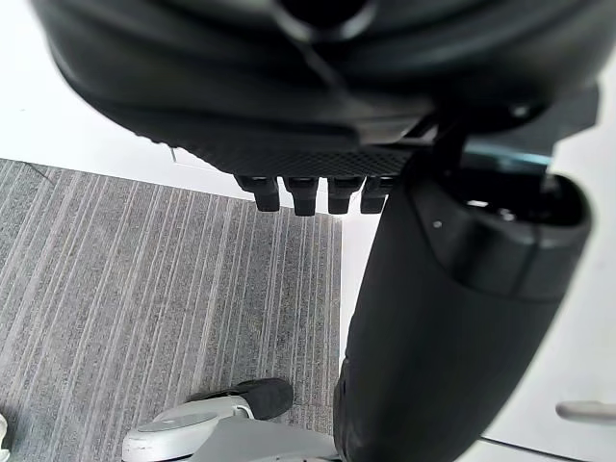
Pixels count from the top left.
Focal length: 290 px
the grey striped floor seen at 145,290 / point 517,220 distance: 67.5 centimeters
distant one of point 462,418, point 187,400: point 187,400
sensor-to-point 283,416 distance: 57.0 centimeters
